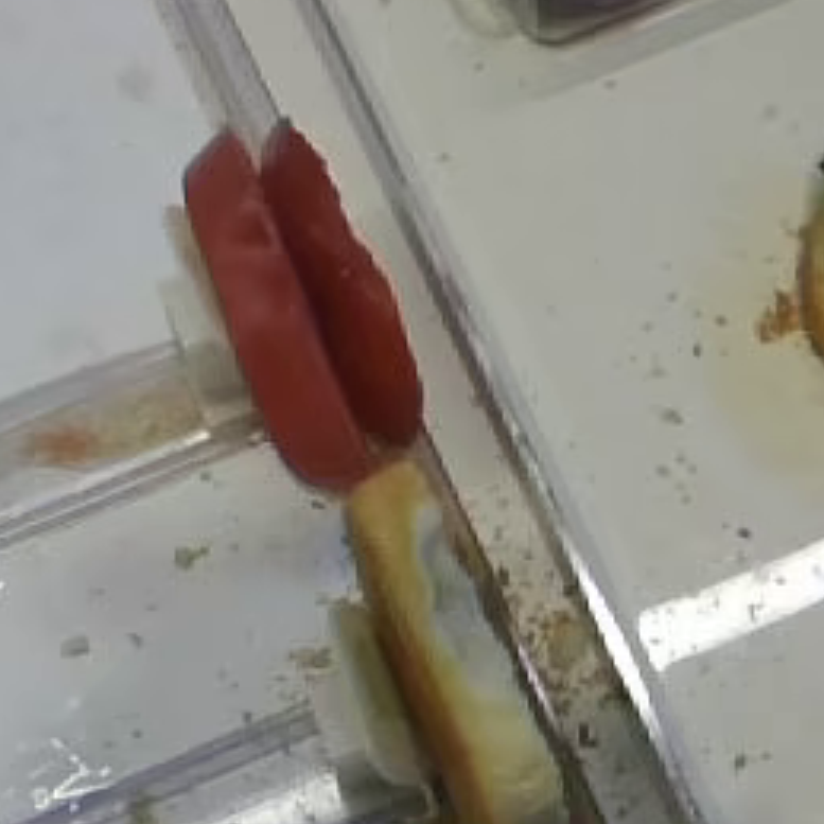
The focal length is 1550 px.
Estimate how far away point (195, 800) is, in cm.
35.6
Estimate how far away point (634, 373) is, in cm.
38.4
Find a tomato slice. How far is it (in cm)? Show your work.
Location: (351, 297)
Endpoints: (283, 122), (407, 443)
Size in pixels = √((407 − 283)² + (443 − 122)²) = 344 px
Actual size ≈ 7.7 cm
Depth = focal length × actual size / size in pixels = 1550 × 7.7 / 344 = 34.7 cm
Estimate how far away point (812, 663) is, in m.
0.356
